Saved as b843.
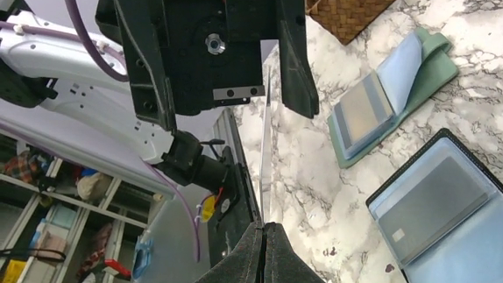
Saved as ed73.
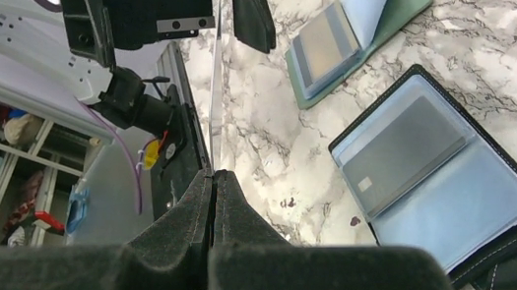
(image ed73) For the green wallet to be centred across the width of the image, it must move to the left.
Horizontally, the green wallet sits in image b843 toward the right.
